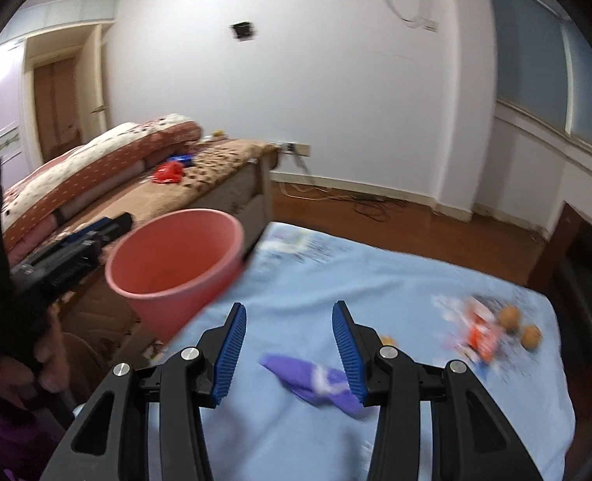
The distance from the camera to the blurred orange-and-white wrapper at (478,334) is 7.8 inches.
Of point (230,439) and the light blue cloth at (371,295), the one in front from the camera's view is point (230,439).
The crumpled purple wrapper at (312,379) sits 7.1 inches from the camera.
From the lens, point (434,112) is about 48.2 inches away.
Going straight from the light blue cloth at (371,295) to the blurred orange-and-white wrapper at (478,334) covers 5.9 inches.
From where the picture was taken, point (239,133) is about 69.3 inches away.
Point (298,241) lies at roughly 14.7 inches from the camera.
